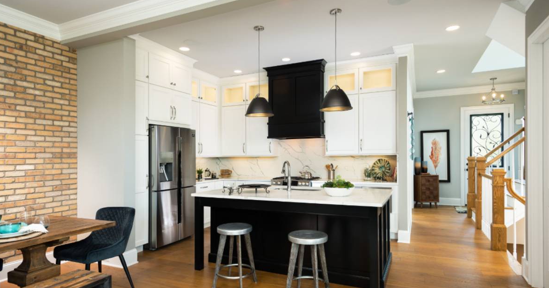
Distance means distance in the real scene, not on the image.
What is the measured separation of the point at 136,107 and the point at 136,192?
1071 millimetres

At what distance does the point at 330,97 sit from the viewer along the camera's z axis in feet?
11.2

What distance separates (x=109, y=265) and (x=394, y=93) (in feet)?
14.9

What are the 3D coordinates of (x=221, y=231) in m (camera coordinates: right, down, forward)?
(-0.51, 0.83, 3.09)

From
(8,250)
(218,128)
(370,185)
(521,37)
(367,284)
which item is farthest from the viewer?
(218,128)

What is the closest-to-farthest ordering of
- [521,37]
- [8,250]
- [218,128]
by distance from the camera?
[8,250] → [521,37] → [218,128]

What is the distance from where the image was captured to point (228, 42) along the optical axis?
14.4 feet

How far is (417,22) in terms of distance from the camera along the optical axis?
376cm

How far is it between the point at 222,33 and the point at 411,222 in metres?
4.64

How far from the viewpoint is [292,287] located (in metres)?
3.20

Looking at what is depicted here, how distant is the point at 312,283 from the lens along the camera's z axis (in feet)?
10.8

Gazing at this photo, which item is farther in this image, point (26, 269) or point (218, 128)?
point (218, 128)

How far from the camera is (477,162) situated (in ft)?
18.8

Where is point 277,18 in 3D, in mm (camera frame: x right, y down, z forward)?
(29, -1410, 3641)

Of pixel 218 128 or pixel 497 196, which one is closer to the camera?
pixel 497 196

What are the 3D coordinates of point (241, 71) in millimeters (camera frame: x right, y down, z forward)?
(-615, -1334, 5978)

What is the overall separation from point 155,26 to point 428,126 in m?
7.21

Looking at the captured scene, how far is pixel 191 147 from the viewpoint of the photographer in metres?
5.01

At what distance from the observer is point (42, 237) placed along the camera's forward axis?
224cm

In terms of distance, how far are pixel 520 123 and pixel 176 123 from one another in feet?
24.8

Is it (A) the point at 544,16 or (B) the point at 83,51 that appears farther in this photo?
(B) the point at 83,51

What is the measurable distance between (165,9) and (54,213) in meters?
2.72

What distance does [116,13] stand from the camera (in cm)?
353
